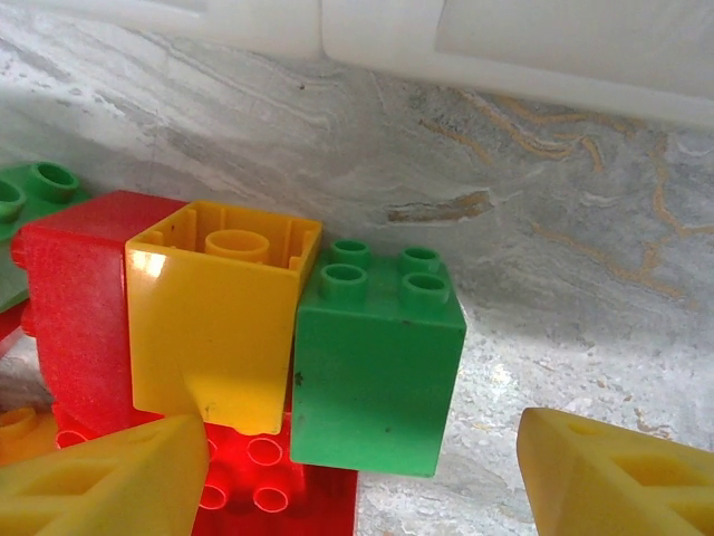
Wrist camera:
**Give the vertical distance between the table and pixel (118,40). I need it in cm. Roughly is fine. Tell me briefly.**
It's 0 centimetres up.

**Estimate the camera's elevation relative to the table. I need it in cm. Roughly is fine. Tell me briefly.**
The camera is at 10 centimetres.

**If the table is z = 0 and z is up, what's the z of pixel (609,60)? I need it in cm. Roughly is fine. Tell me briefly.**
Its height is 4 centimetres.

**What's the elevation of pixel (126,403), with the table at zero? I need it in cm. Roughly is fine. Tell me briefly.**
It's 3 centimetres up.

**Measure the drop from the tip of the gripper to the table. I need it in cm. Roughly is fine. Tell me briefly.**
The drop is 3 centimetres.

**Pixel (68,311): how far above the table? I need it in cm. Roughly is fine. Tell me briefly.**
Its height is 3 centimetres.

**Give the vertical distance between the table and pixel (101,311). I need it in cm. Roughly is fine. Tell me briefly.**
It's 3 centimetres up.

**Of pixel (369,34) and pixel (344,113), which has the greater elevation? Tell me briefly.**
It's pixel (369,34).

